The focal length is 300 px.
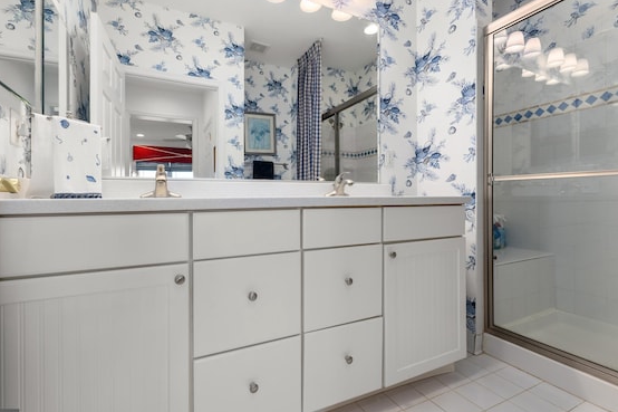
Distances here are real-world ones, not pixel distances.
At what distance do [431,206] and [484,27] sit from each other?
3.97 feet

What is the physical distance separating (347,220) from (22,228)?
36.4 inches

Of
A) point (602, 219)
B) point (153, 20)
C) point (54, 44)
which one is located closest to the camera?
point (54, 44)

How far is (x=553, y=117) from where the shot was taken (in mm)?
1750

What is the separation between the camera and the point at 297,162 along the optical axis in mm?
1607

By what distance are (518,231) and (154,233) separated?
1.97m

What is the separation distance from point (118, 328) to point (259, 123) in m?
1.07

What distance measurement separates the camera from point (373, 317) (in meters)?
1.19

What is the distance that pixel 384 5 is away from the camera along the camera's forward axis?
190cm

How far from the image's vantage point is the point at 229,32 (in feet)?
4.70

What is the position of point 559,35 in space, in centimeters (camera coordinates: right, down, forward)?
(136, -94, 166)

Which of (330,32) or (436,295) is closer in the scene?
(436,295)

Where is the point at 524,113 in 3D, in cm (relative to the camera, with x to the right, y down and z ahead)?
(127, -55, 180)

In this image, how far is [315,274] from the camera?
3.48 feet

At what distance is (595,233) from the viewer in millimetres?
1729

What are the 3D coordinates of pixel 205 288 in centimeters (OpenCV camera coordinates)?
(-31, 24, 89)

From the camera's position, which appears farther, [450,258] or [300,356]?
[450,258]

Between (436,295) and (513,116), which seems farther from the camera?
(513,116)

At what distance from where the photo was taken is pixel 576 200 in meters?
1.75

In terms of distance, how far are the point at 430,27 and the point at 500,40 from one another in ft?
1.44

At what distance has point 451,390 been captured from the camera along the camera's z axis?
1418 millimetres

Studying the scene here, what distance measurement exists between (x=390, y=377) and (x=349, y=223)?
25.5 inches

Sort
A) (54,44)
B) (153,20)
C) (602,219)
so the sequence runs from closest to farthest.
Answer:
(54,44), (153,20), (602,219)
